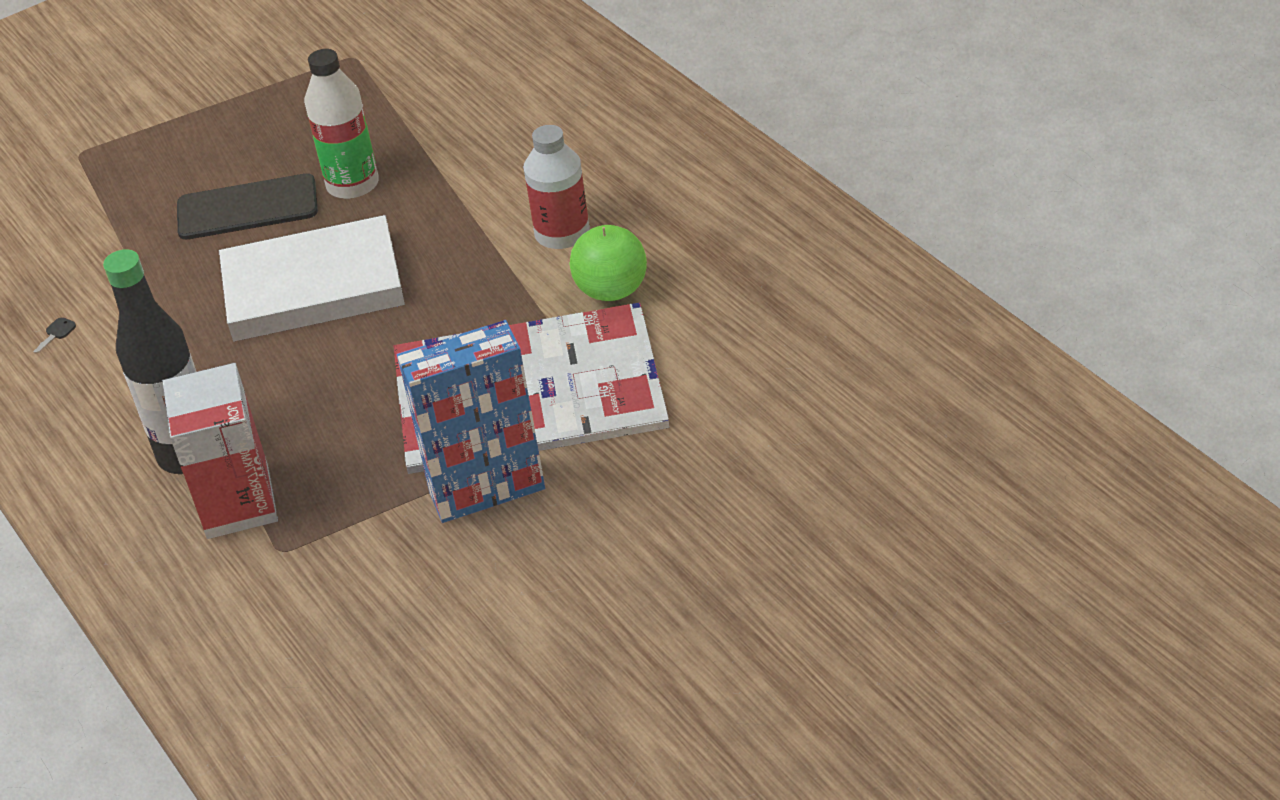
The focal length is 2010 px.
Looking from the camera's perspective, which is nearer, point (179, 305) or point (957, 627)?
point (957, 627)

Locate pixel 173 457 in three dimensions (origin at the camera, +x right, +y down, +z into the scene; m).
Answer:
(-0.423, 0.052, 1.821)

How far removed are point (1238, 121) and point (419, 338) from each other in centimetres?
175.3

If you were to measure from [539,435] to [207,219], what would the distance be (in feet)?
1.64

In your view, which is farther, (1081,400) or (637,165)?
(637,165)

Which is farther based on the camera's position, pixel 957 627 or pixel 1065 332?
pixel 1065 332

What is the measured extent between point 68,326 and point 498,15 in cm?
64.2

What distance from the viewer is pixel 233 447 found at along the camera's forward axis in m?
1.71

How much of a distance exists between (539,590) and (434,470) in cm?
13.7

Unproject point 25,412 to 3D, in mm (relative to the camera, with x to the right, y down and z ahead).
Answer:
(-586, 12, 1915)

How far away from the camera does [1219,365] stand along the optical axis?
280.9 centimetres

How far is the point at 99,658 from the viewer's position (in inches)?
102.73

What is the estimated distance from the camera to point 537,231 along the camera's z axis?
201.6 centimetres

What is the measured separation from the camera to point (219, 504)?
68.88 inches

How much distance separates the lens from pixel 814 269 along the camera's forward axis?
6.434 ft

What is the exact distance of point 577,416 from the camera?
6.000 feet

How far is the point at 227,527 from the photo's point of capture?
177.0 cm
